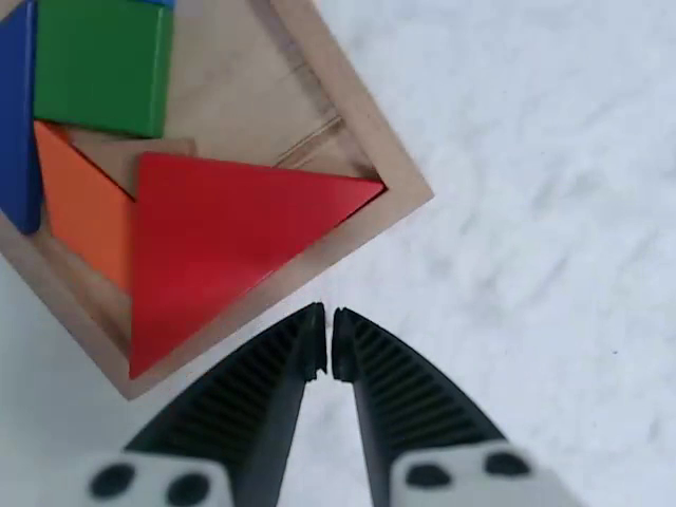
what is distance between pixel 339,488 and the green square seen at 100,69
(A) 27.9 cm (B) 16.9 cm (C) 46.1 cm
B
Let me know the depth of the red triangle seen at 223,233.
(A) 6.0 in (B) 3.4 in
A
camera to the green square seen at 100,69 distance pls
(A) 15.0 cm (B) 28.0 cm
A
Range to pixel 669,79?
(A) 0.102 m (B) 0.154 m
B
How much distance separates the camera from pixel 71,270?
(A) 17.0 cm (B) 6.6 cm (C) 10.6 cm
A
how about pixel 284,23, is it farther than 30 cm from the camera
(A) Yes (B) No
B
